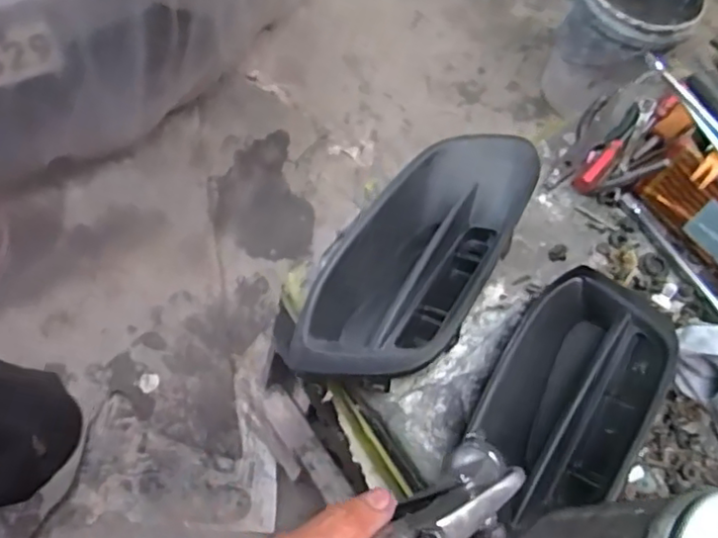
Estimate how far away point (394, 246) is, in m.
0.563
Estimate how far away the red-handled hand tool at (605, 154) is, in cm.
73.4
